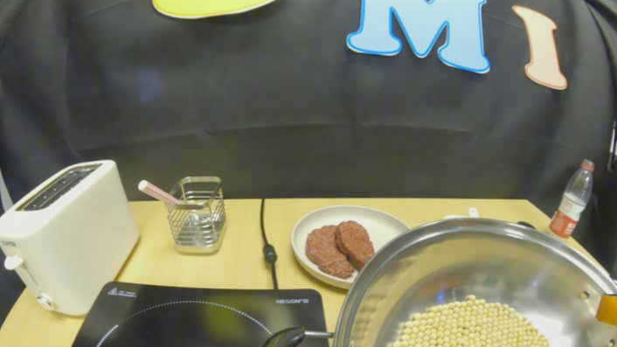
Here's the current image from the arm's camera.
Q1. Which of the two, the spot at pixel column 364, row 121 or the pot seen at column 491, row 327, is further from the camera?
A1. The spot at pixel column 364, row 121.

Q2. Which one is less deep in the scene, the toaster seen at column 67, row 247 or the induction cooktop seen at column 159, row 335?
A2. The induction cooktop.

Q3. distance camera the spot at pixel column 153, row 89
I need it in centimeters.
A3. 50.0 centimeters.

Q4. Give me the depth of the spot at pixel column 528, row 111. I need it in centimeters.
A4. 59.6 centimeters.

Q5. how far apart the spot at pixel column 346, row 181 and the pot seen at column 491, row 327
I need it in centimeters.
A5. 48.7 centimeters.

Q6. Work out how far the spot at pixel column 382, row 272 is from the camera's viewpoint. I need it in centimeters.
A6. 18.0 centimeters.

